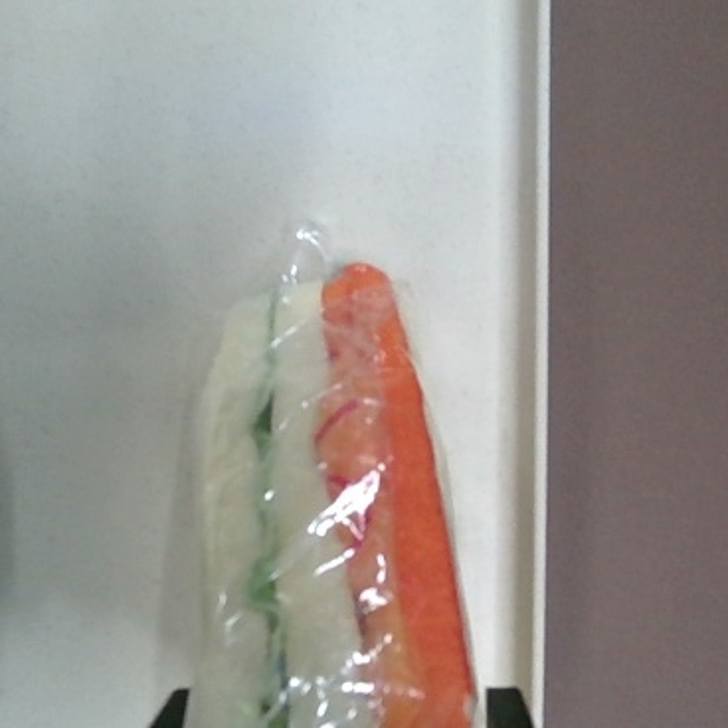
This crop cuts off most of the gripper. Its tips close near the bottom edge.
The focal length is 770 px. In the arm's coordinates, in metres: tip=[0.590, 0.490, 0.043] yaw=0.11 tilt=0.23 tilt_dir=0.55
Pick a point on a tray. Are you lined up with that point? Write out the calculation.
Tray: at (56, 275)
Spot straight below the gripper: (352, 715)
Offset right in the picture ≈ -0.065 m
Offset up in the picture ≈ 0.098 m
Picture right, in the arm's axes = (cos(yaw), sin(yaw)) = (cos(0.11), sin(0.11)) = (0.994, 0.110)
Picture up, in the arm's axes = (-sin(yaw), cos(yaw)) = (-0.110, 0.994)
Move = offset right · picture right + offset up · picture up = -0.065 · (0.994, 0.110) + 0.098 · (-0.110, 0.994) = (-0.075, 0.090) m
New position = tip + move = (0.590, 0.490) + (-0.075, 0.090) = (0.515, 0.580) m
Distance to move = √((-0.075)² + 0.090²) = 0.117 m
Lined up (within 0.02 m)? 0.117 ≥ 0.02, so no
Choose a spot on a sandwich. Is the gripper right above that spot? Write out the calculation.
Sandwich: at (333, 632)
Spot straight below the gripper: (352, 715)
Offset right in the picture ≈ -0.006 m
Offset up in the picture ≈ 0.024 m
Picture right, in the arm's axes = (cos(yaw), sin(yaw)) = (cos(0.11), sin(0.11)) = (0.994, 0.110)
Picture up, in the arm's axes = (-sin(yaw), cos(yaw)) = (-0.110, 0.994)
Move = offset right · picture right + offset up · picture up = -0.006 · (0.994, 0.110) + 0.024 · (-0.110, 0.994) = (-0.009, 0.023) m
New position = tip + move = (0.590, 0.490) + (-0.009, 0.023) = (0.581, 0.513) m
Distance to move = √((-0.009)² + 0.023²) = 0.025 m
Lined up (within 0.02 m)? 0.025 ≥ 0.02, so no
